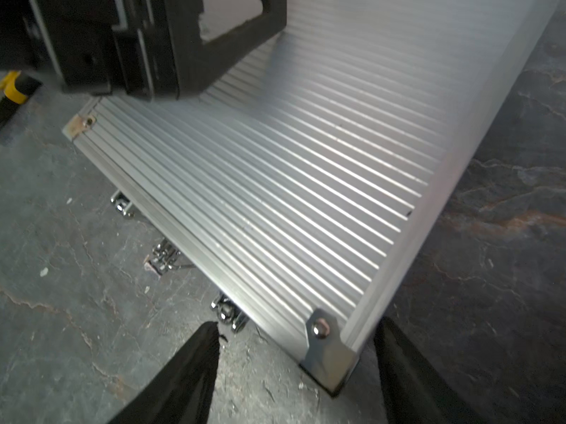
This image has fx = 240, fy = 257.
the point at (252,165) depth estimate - 11.1cm
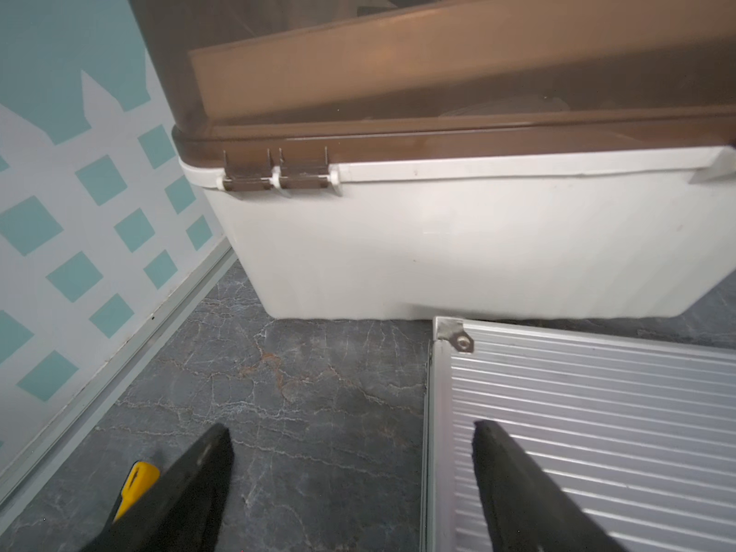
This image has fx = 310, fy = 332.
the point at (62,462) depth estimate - 19.2cm
